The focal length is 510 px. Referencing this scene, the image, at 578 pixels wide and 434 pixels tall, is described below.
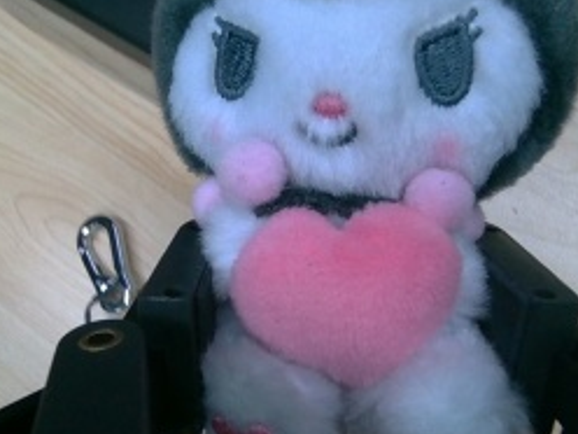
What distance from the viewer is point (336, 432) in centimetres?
7.6

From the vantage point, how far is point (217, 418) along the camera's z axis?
7.7 centimetres

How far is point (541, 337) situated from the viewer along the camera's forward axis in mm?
74

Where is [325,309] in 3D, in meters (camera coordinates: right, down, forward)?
(0.005, 0.013, 0.072)

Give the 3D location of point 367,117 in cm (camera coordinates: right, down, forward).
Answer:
(1.2, -1.5, 7.5)

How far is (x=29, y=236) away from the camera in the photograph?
9.93 inches

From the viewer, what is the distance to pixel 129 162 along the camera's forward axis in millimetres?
252

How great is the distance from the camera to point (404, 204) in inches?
3.16

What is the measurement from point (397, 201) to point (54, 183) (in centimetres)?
22.2

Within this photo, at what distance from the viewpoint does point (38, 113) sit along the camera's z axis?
0.266 metres

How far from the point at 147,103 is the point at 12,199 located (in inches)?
3.31

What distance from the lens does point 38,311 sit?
24.3 cm

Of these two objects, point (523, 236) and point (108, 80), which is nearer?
point (523, 236)

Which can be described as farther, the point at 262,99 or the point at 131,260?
the point at 131,260

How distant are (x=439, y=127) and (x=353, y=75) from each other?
0.015 meters

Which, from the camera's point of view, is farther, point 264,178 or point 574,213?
point 574,213

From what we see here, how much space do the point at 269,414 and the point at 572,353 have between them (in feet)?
0.150

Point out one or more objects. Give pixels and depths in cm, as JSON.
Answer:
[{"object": "plush toy", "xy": [350, 201], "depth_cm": 8.1}]
